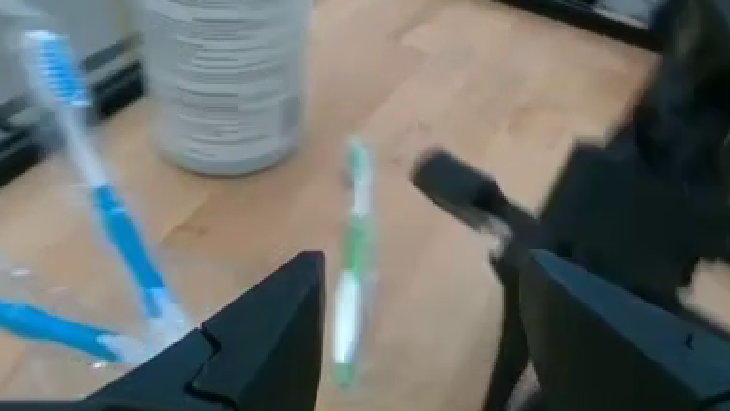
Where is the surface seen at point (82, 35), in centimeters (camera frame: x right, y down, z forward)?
(-95.7, -57.7, 204.3)

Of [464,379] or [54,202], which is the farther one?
[54,202]

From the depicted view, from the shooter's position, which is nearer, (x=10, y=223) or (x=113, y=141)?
(x=10, y=223)

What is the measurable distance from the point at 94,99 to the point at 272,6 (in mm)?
175

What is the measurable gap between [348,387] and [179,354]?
25.9cm

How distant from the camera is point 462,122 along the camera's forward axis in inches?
19.42

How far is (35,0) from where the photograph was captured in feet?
7.112

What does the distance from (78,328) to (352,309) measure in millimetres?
143

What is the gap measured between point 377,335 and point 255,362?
0.918ft

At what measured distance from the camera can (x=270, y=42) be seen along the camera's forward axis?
358 mm

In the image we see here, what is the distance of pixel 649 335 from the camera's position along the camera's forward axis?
73 millimetres

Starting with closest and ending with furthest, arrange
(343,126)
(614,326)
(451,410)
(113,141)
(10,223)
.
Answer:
(614,326) → (451,410) → (10,223) → (113,141) → (343,126)

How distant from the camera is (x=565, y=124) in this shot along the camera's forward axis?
507 millimetres

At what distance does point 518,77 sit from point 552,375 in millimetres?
494

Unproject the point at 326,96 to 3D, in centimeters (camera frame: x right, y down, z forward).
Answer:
(-3.2, -8.9, 49.9)

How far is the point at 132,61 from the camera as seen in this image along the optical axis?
47.2 centimetres

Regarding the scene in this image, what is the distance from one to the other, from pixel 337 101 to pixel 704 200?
0.317 meters

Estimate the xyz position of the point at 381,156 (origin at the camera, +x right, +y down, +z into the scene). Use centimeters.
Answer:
(1.2, -3.6, 45.2)

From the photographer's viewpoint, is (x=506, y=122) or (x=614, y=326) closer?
(x=614, y=326)

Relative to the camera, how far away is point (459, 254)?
0.391 meters

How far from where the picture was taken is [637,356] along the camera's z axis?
0.229 ft

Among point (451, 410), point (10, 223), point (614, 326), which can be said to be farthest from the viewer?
point (10, 223)

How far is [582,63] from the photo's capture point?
23.04 inches
